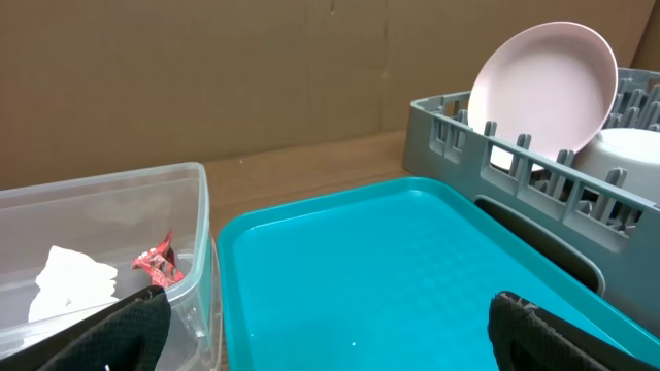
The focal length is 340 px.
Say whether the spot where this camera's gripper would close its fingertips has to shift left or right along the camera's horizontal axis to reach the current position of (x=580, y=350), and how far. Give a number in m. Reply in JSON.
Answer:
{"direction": "right", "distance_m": 0.048}

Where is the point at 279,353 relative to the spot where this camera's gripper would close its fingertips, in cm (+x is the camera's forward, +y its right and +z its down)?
(16.6, -3.9, 9.7)

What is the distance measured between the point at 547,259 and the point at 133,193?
407 millimetres

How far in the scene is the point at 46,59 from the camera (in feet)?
1.50

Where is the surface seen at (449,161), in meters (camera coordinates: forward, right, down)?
(0.447, 0.158, -0.034)

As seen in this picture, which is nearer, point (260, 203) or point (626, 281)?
point (626, 281)

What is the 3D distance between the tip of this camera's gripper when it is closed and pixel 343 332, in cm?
20.0

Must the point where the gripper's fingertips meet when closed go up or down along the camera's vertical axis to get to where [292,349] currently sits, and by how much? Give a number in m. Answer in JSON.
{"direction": "down", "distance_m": 0.095}

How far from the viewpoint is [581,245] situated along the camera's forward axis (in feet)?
0.97

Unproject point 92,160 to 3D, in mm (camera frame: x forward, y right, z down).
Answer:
(536, -385, -43)

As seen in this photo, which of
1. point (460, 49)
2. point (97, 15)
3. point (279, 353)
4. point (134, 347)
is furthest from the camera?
point (460, 49)

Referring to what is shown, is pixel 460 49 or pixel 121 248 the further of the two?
pixel 460 49

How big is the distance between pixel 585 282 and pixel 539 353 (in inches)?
11.48

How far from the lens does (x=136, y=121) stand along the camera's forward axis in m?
0.53

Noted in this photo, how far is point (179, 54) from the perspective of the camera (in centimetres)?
50.2

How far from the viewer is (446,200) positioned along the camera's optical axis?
436 millimetres

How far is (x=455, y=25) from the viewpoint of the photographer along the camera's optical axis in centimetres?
61.1

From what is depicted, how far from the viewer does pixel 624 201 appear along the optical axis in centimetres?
25.9

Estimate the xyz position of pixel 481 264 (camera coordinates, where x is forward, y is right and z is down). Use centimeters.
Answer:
(33.6, 15.1, 7.8)

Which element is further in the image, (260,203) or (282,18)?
(282,18)

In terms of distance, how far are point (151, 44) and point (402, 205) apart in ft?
1.40

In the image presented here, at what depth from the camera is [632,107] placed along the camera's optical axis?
59.9 centimetres

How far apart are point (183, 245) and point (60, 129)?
0.32m

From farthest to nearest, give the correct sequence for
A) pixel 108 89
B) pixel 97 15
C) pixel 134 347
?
pixel 108 89 → pixel 97 15 → pixel 134 347

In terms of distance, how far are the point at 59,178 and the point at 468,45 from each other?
0.76 m

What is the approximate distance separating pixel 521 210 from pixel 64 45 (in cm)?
61.8

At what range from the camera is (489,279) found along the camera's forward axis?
318 mm
